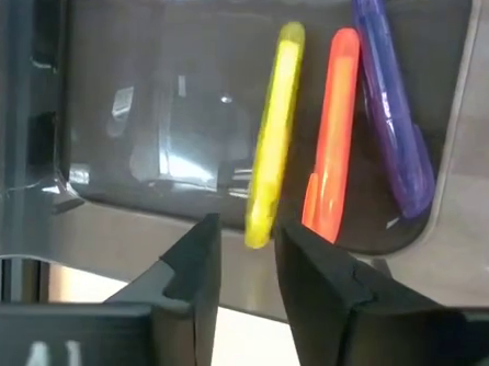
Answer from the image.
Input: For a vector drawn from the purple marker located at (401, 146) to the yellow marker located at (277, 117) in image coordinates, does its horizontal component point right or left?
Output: Left.
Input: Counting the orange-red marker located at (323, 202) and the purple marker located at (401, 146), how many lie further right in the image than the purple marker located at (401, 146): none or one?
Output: None.
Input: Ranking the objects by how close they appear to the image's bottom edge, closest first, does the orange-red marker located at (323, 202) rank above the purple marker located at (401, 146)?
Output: Yes.
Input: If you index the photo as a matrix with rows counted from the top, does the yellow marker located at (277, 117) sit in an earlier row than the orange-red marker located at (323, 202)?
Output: Yes.
